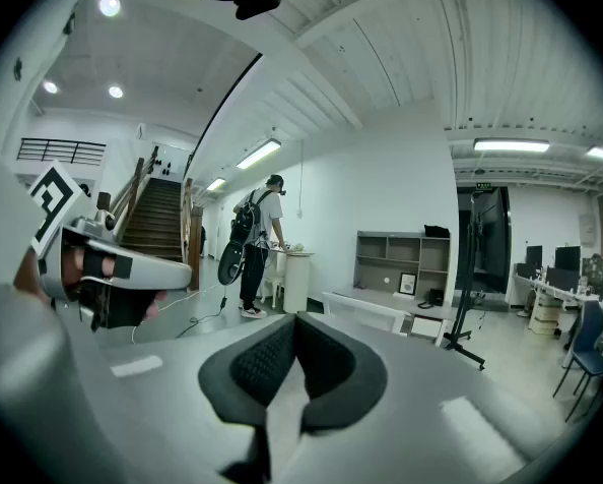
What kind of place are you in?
I am in a bright indoor workspace with white walls and a white ceiling.
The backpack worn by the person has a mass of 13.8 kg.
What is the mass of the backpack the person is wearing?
The backpack has a mass of 13.8 kg.
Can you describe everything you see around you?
I see a large white indoor space with a person wearing a cap and a backpack standing near a white wall, and a staircase with wooden railings to the left. To the right of the person are a desk with shelves, a black stand, and a work area with monitors and a blue chair. My dark gripper fingers are in front, and at the left a hand holds a grey device with a black-and-white marker next to it.
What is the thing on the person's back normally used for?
It is a backpack, which is normally used for carrying belongings.
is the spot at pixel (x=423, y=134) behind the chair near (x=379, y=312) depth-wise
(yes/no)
Yes
